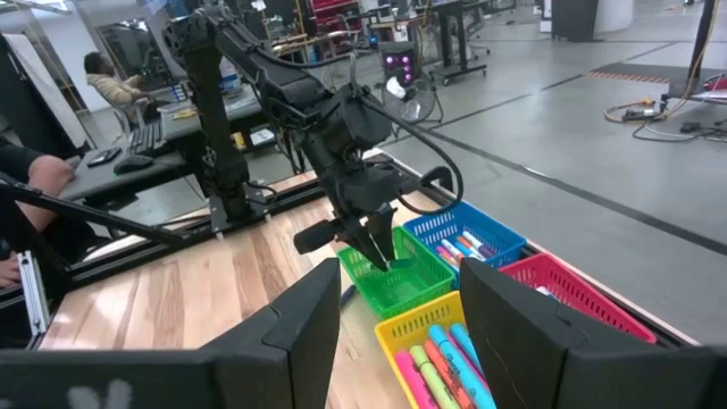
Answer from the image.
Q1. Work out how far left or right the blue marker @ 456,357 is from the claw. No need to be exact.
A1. right by 3 in

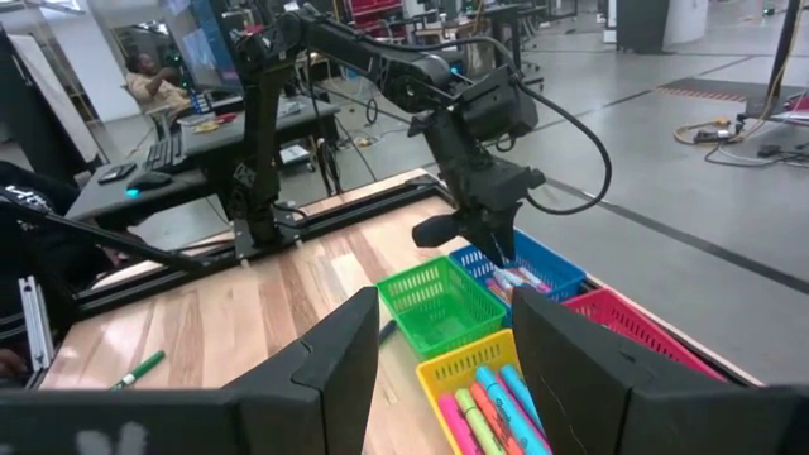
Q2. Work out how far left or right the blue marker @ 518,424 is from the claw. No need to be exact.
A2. right by 4 in

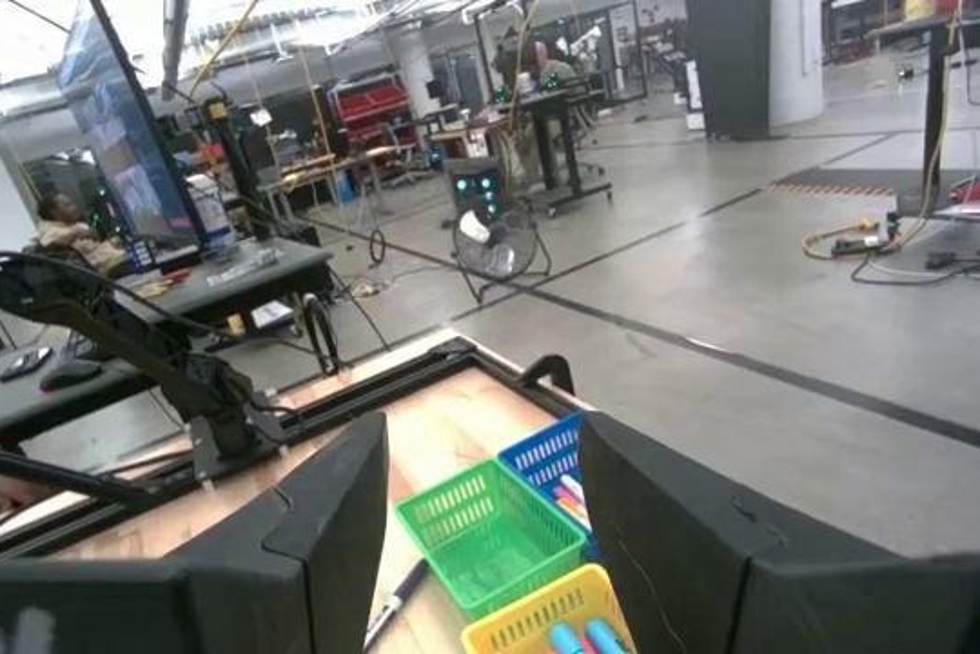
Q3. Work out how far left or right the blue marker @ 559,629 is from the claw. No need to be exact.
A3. right by 3 in

